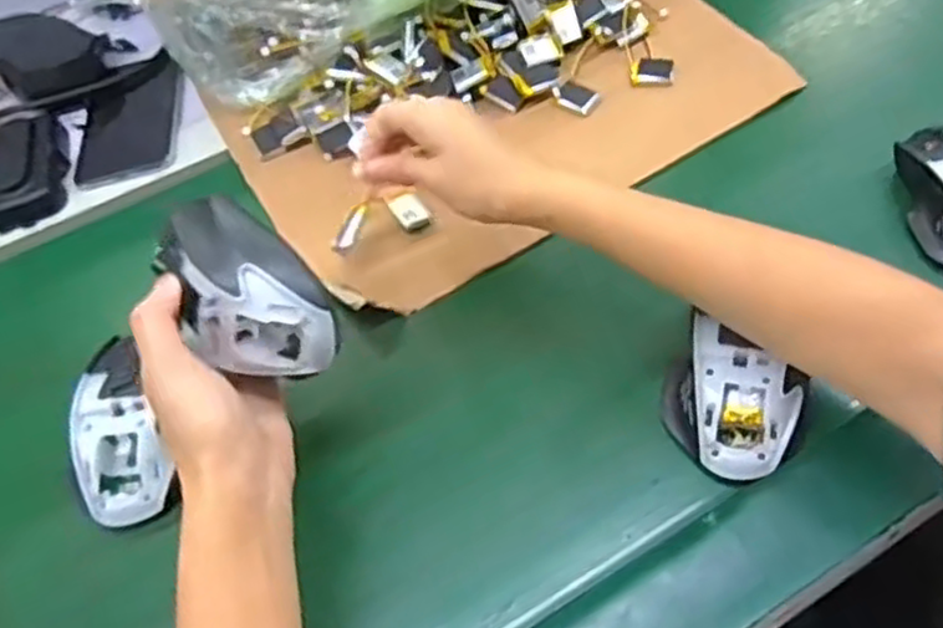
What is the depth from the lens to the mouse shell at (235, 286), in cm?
39.9
